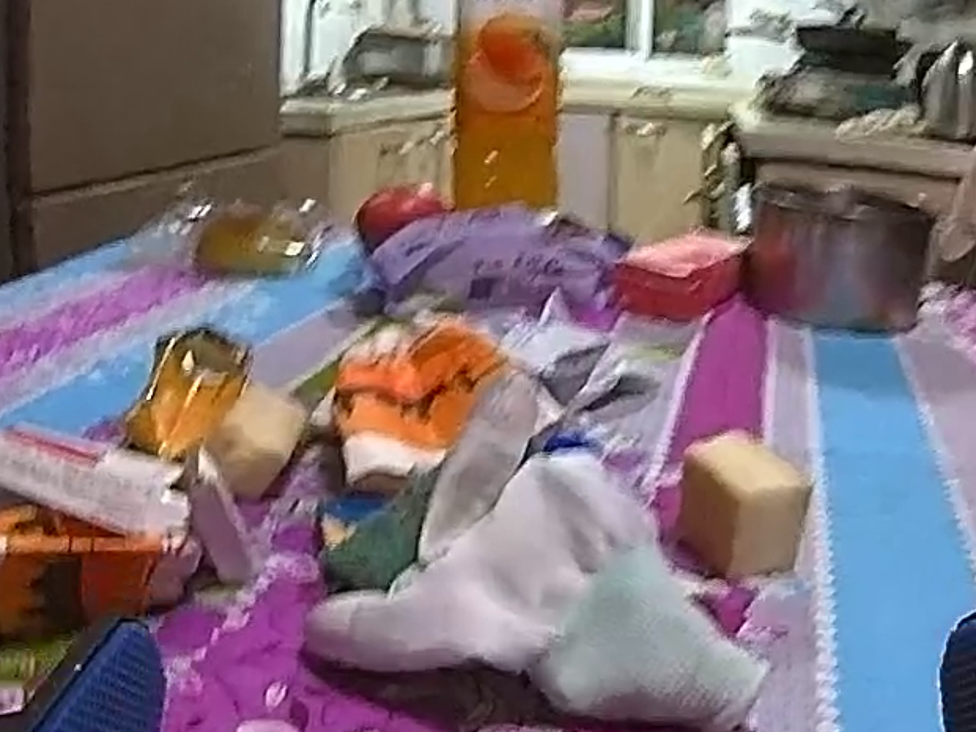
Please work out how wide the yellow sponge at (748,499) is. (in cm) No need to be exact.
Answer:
Approximately 5 centimetres.
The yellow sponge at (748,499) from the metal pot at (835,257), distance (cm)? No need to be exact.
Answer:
I'd say 36 centimetres.
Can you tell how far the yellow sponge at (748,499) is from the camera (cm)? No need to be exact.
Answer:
The depth is 33 centimetres.
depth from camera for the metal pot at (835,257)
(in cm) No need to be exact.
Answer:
65 centimetres.
